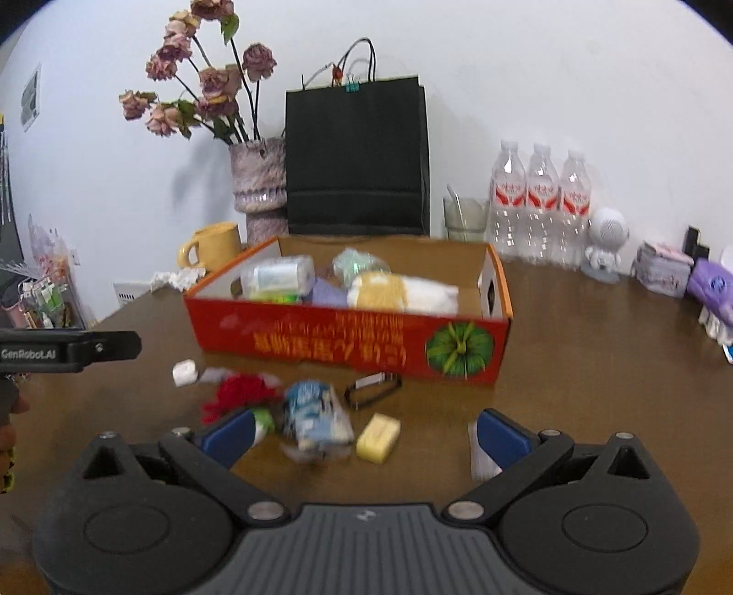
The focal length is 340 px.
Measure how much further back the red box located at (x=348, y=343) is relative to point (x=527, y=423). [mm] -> 53mm
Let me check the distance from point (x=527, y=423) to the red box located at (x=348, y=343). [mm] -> 171mm
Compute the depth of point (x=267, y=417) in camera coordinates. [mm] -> 232mm
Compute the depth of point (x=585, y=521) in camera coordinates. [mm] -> 46mm
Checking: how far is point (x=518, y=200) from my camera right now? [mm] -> 529mm
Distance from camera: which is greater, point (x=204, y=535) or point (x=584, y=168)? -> point (x=584, y=168)
